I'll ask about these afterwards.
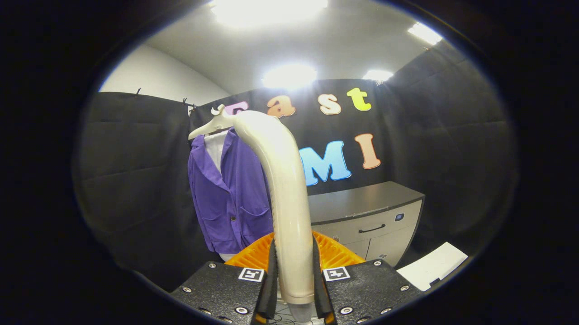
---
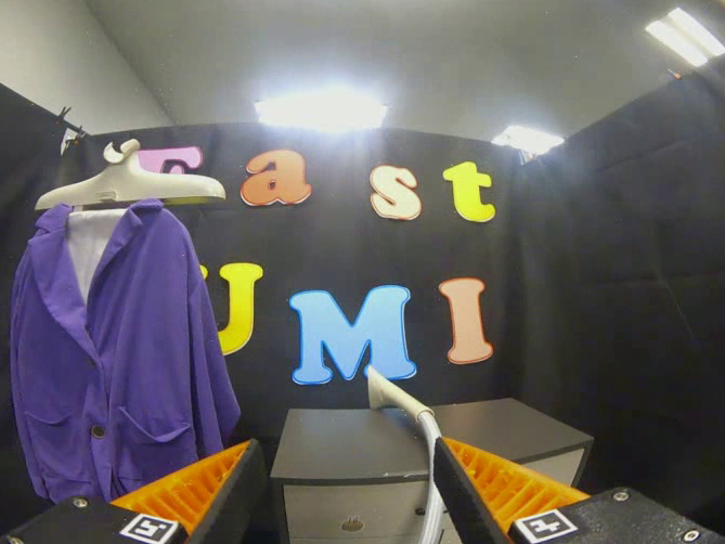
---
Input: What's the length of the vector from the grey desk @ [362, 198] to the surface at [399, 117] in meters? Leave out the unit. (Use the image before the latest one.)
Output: 0.867
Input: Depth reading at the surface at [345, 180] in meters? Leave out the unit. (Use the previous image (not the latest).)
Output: 1.011
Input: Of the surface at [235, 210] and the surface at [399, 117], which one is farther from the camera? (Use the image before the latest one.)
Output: surface at [399, 117]
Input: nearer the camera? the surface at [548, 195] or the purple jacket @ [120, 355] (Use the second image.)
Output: purple jacket @ [120, 355]
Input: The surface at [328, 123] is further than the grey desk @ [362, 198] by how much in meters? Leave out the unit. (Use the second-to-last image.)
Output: 0.449
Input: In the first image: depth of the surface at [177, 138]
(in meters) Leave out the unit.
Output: 0.970
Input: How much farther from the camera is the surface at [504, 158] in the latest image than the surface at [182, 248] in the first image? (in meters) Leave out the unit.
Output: 0.606
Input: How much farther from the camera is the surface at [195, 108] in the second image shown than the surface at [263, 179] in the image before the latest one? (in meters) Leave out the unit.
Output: 2.188
